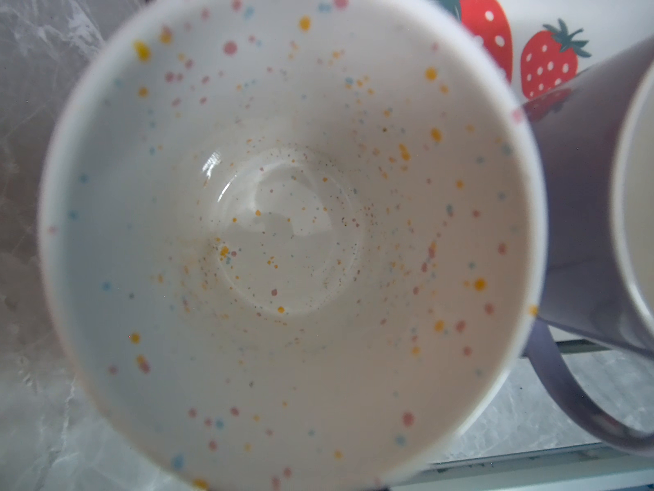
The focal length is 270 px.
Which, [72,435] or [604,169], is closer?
[604,169]

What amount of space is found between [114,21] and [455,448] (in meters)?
0.281

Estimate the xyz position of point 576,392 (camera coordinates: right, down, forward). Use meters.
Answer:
(0.100, 0.056, 0.124)

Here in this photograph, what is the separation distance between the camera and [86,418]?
0.133 meters

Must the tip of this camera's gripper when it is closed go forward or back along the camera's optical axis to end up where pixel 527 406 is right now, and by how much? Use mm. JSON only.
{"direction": "forward", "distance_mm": 81}

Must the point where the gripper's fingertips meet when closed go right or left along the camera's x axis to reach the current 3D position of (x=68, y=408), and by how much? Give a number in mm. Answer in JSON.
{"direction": "left", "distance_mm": 124}

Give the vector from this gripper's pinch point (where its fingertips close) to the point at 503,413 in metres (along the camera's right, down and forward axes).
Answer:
(0.112, 0.041, 0.078)

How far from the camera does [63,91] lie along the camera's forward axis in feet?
0.401

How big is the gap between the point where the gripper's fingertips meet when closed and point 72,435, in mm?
136

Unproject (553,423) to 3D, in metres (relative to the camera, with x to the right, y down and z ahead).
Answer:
(0.131, 0.097, 0.179)

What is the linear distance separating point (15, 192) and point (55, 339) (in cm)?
7.2

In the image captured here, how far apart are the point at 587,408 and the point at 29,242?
0.257 metres

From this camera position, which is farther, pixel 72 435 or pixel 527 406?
pixel 527 406

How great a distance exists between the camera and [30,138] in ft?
0.397

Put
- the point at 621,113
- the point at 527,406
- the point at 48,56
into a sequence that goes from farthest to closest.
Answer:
1. the point at 527,406
2. the point at 48,56
3. the point at 621,113

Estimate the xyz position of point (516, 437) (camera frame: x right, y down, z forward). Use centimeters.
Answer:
(10.9, 10.4, 17.5)

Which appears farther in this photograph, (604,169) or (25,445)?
(25,445)

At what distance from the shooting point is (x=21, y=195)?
122mm

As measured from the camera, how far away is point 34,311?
126 mm

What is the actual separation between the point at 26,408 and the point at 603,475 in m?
0.335

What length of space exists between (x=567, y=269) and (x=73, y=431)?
0.725 feet

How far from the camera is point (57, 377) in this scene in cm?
13.0

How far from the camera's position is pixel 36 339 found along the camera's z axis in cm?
12.7

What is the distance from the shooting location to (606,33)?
0.542ft

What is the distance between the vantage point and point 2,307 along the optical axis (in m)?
0.123

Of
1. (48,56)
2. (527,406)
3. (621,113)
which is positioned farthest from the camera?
(527,406)

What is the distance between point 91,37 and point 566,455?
0.350 meters
